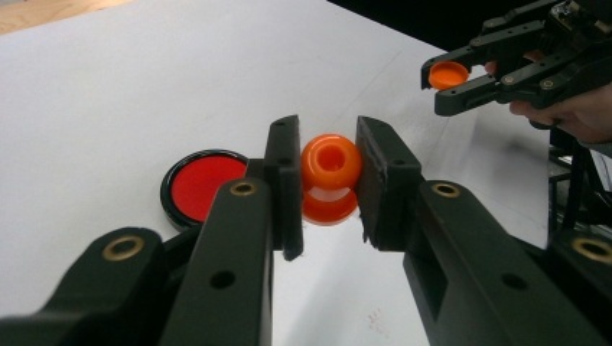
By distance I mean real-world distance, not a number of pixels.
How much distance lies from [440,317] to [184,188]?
176 mm

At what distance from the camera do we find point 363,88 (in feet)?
1.117

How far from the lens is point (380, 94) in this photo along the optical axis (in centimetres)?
33.8

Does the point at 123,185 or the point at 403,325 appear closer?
the point at 403,325

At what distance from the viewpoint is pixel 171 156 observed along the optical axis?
0.760 feet

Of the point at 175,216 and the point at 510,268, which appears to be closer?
the point at 510,268

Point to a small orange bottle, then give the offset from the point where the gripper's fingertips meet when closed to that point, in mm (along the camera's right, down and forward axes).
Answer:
(331, 178), offset (3, 6, -8)

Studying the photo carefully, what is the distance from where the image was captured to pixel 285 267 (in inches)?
7.58

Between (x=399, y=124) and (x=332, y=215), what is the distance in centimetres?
22.9

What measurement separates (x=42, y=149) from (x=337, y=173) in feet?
0.737

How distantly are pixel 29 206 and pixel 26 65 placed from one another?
6.04 inches

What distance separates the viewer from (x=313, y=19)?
43.0 centimetres

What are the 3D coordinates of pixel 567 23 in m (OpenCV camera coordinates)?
(0.181, -0.104, 0.216)

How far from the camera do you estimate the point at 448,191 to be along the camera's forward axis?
0.077 m

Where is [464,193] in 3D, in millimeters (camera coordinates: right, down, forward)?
(38, 5, 74)

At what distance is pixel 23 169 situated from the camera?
202 mm

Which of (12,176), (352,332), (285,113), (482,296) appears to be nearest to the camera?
(482,296)

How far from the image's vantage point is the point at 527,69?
0.701 ft
